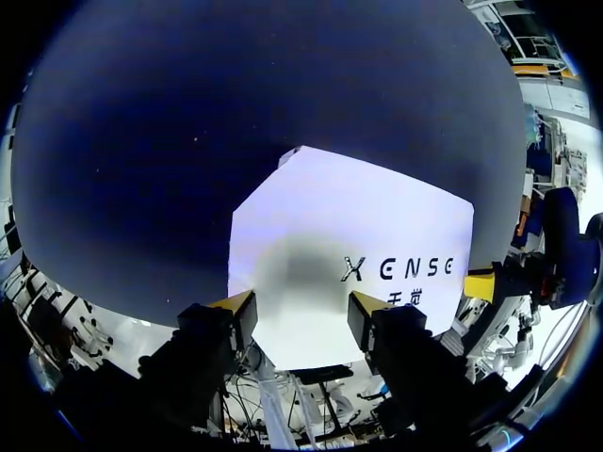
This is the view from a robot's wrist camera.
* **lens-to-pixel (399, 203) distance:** 4.9 inches
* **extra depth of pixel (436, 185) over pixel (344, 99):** 1.9 inches
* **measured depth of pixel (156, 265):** 5.3 inches
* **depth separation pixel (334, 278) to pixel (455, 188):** 3.0 inches
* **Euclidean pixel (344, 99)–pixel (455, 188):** 7.0 inches
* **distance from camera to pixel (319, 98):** 5.1 inches
